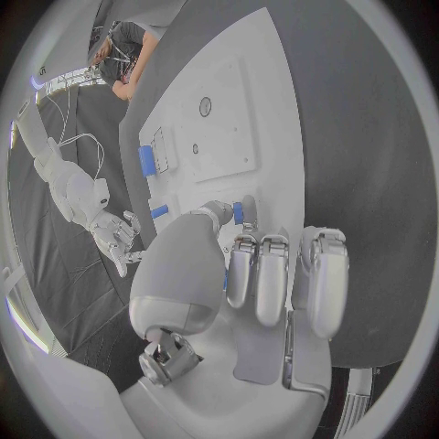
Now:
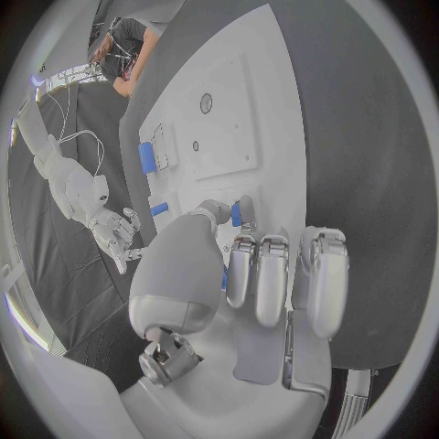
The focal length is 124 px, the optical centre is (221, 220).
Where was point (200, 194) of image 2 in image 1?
[200, 196]
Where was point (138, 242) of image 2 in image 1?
[138, 245]
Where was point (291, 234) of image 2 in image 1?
[291, 234]
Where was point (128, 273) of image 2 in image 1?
[128, 275]
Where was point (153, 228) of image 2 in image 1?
[153, 230]
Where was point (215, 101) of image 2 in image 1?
[214, 103]
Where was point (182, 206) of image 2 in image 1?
[182, 208]
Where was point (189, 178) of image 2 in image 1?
[189, 181]
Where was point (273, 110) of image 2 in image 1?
[270, 112]
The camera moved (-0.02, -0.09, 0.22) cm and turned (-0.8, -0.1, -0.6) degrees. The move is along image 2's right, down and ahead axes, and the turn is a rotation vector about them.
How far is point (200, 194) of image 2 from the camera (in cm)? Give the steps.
Same point in image 1: (200, 196)
Lens distortion: too large to triangulate
Depth ≈ 19.0 cm
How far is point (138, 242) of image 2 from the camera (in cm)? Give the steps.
Same point in image 1: (138, 245)
Lens distortion: too large to triangulate
Depth ≈ 114.5 cm
